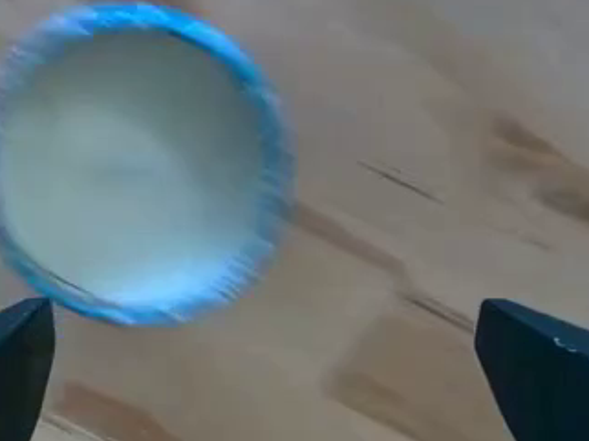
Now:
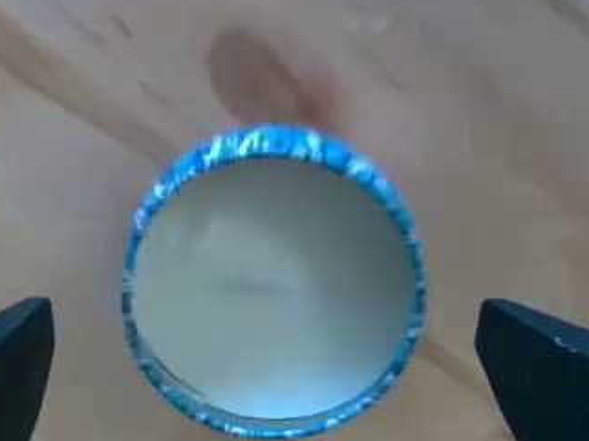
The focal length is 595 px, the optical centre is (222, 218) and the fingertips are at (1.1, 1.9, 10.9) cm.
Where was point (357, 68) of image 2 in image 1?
out of view
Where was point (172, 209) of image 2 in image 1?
[21, 101]
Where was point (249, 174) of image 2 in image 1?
[93, 53]
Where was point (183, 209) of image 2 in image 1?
[33, 100]
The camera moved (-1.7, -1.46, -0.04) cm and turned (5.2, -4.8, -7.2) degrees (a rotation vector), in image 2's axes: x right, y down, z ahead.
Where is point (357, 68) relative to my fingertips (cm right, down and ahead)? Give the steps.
Same point in image 1: out of view, so can't triangulate
Estimated depth ≈ 14.0 cm
Right of the camera = (x - centre x) · depth / focal length = (357 - 222) · 14.0 / 595 = 3.2 cm
Down from the camera = (y - centre y) · depth / focal length = (68 - 218) · 14.0 / 595 = -3.5 cm
Offset = (right, down, depth) - fingertips = (3.2, -3.5, 14.0) - (1.1, 1.9, 10.9) = (2.1, -5.4, 3.1) cm
Would closing now pinch that exact spot? no
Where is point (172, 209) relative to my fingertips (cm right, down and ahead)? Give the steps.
Same point in image 1: (21, 101)
Lens distortion: small
Corrected for the turn = (21, 101) rotated by (-5.2, 4.8, 7.2) degrees = (90, 138)
Shift in x = 90 - 172 = -82 px
Pixels from centre = 90 - 222 = -132 px
Depth = (focal length · move right - pixels from centre · move ahead) / shift = (595 · (-1.7) - (-132) · (-0.04)) / (-82) = (-1011.5 - 5.28) / (-82) = -1016.78 / (-82) = 12.4 cm
Right of the camera = (x - centre x) · depth / focal length = (172 - 222) · 12.4 / 595 = -1.0 cm
Down from the camera = (y - centre y) · depth / focal length = (209 - 218) · 12.4 / 595 = -0.2 cm
Offset = (right, down, depth) - fingertips = (-1.0, -0.2, 12.4) - (1.1, 1.9, 10.9) = (-2.1, -2.1, 1.5) cm
Would closing now pinch that exact spot? no
